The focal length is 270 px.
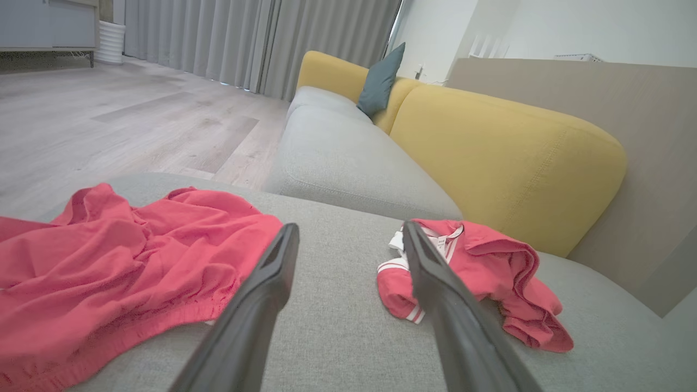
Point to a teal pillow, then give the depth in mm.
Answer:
[381,81], 1785 mm

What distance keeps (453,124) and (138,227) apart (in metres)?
1.039

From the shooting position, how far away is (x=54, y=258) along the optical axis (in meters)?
0.176

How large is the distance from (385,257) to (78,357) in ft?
1.010

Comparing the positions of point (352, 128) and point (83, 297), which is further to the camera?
point (352, 128)

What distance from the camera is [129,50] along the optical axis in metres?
2.979

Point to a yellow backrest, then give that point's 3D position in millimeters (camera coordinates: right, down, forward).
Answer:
[507, 157], at (437, -140, 727)

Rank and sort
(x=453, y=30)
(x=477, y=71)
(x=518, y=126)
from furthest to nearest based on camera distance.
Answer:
1. (x=453, y=30)
2. (x=477, y=71)
3. (x=518, y=126)

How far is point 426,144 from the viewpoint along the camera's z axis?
1.181 meters

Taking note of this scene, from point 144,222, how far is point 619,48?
5.329ft

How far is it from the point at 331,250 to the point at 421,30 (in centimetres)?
270.4

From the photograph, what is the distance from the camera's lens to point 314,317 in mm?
251

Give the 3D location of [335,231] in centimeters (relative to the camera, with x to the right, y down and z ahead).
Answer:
(-2.0, 3.4, 39.5)

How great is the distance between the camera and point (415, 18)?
2610 mm

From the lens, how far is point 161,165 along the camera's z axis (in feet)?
3.737

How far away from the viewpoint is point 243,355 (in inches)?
2.34

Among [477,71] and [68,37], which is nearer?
[477,71]

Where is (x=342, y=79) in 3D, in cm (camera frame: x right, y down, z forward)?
(-6.3, -127.7, 263.3)

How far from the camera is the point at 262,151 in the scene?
165.7cm
